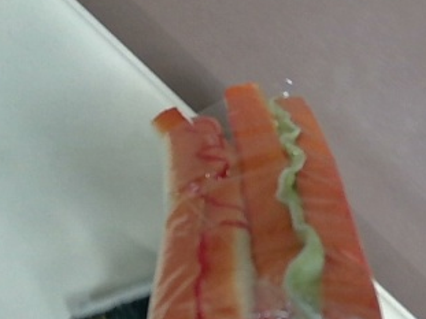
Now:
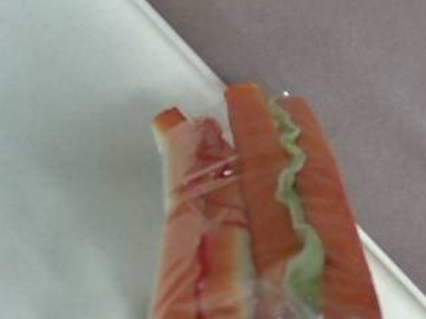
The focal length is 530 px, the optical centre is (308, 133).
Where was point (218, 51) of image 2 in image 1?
[162, 61]
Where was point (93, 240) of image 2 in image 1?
[72, 213]
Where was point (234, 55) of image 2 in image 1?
[175, 64]
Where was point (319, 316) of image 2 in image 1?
moved
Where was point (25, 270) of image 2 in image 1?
[20, 239]
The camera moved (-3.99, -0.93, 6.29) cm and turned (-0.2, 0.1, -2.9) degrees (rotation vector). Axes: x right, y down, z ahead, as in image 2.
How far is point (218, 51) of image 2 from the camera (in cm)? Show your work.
Same point in image 1: (162, 61)
Lens distortion: small
Without the rotation = (162, 61) rotated by (0.2, -0.1, 2.9) degrees = (165, 52)
Disparity in x = 165 - 218 = -53 px
Pixels from centre = 165 - 308 = -143 px
Depth = (focal length · move right - pixels from centre · move ahead) / disparity = (530 · (-3.99) - (-143) · 6.29) / (-53) = (-2114.7 - (-899.47)) / (-53) = -1215.23 / (-53) = 22.9 cm
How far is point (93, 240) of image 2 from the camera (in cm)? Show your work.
Same point in image 1: (72, 213)
Lens distortion: small
Without the rotation = (72, 213) rotated by (0.2, -0.1, 2.9) degrees = (67, 199)
Disparity in y = 199 - 240 = -41 px
Pixels from centre = 199 - 133 = 66 px
Depth = (focal length · move down - pixels from centre · move ahead) / disparity = (530 · (-0.93) - 66 · 6.29) / (-41) = (-492.9 - 415.14) / (-41) = -908.04 / (-41) = 22.1 cm
